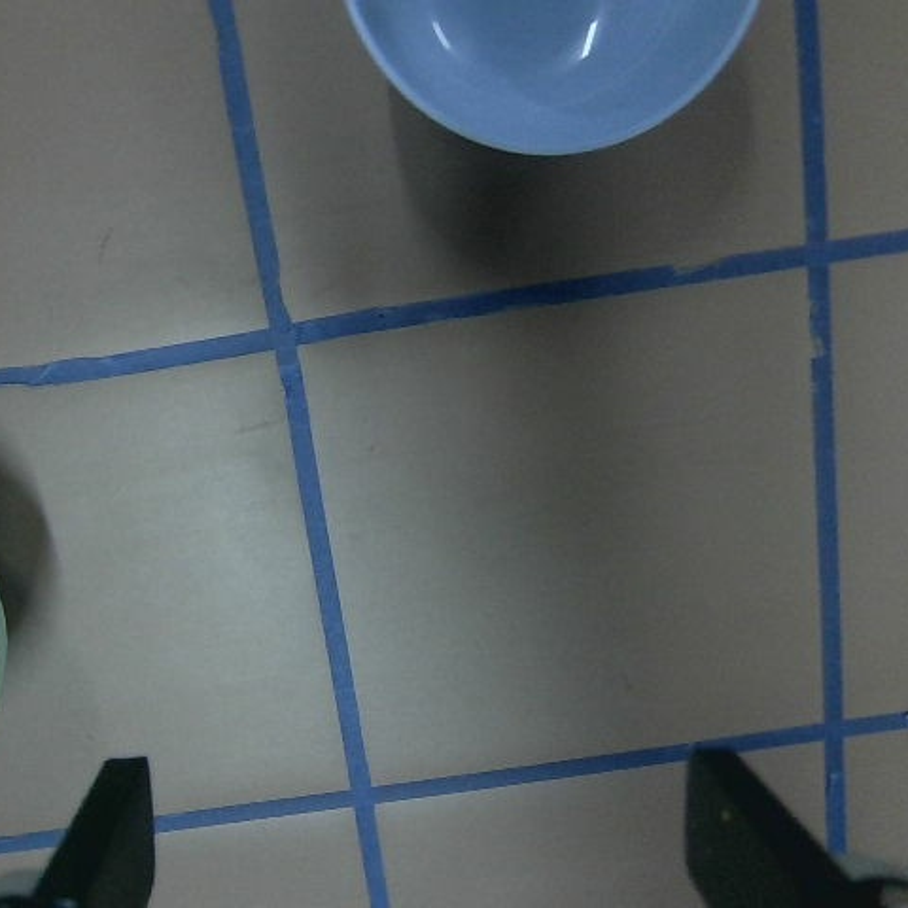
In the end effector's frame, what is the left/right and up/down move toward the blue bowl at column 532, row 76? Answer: It's 6.2 cm right and 19.0 cm up.
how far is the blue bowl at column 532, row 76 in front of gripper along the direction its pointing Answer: Approx. 22.2 cm.
